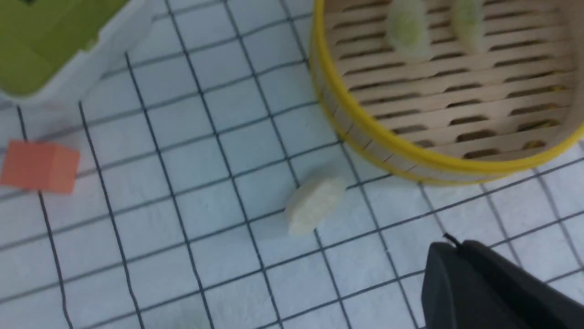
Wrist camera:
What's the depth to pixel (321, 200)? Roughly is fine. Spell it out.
thirty-four centimetres
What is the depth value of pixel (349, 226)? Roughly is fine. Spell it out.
thirty-four centimetres
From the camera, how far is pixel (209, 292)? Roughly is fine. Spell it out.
thirty-two centimetres
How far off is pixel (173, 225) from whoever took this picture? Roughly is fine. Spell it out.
thirty-three centimetres
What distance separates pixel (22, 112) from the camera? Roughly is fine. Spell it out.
thirty-five centimetres
